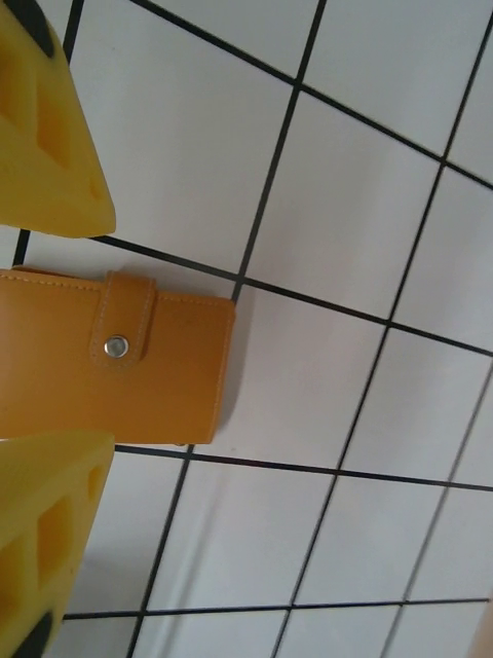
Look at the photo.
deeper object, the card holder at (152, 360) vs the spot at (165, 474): The spot at (165, 474)
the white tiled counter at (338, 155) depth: 213 mm
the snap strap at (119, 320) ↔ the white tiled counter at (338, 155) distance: 141 mm
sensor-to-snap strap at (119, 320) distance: 174 mm
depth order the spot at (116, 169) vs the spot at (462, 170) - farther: The spot at (462, 170)
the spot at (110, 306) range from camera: 173 mm
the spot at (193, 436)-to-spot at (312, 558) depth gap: 63 mm
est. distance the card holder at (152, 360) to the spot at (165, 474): 71 mm
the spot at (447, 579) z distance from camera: 317 mm
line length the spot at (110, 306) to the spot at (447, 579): 334 mm
